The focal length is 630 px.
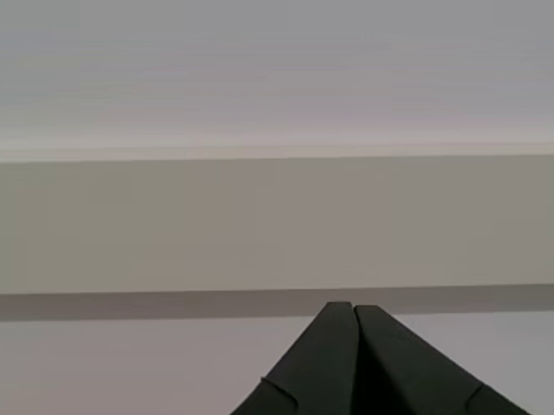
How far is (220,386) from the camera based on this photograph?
44.5 centimetres

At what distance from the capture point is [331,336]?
3.45 inches

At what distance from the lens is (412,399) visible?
0.07 meters

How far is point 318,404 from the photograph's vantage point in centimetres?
6.7
